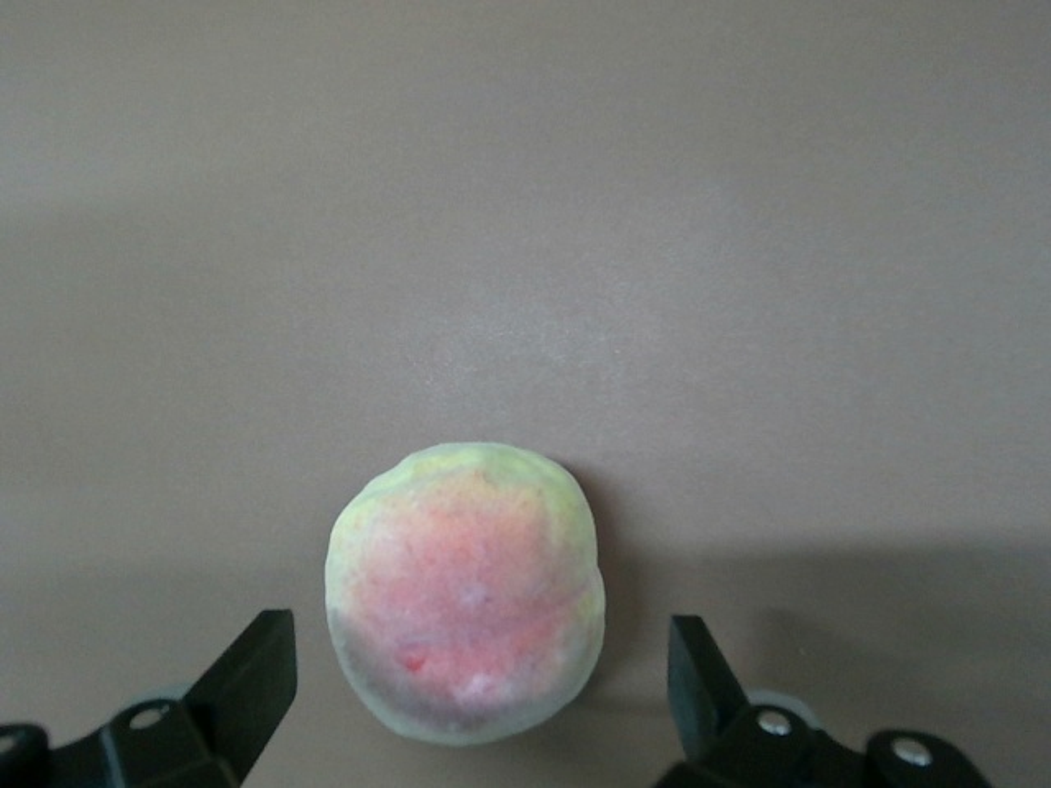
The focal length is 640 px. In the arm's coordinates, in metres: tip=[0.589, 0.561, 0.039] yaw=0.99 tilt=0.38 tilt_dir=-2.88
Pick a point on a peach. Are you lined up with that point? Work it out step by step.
Peach: pixel (467, 593)
Spot straight below the gripper: (487, 627)
Error right in the picture ≈ 0.005 m (measured in the arm's xy plane; from this camera angle, the point appears left of the landing spot)
Error up in the picture ≈ 0.013 m
Picture right, in the arm's axes = (cos(yaw), sin(yaw)) = (cos(0.99), sin(0.99)) = (0.549, 0.836)
Picture up, in the arm's axes = (-sin(yaw), cos(yaw)) = (-0.836, 0.549)
Move = error right × picture right + error up × picture up = 0.005 × (0.549, 0.836) + 0.013 × (-0.836, 0.549) = (-0.008, 0.011) m
New position = tip + move = (0.589, 0.561) + (-0.008, 0.011) = (0.581, 0.572) m
Length of the move = √((-0.008)² + 0.011²) = 0.014 m
Lined up (within 0.02 m)? 0.014 < 0.02, so yes
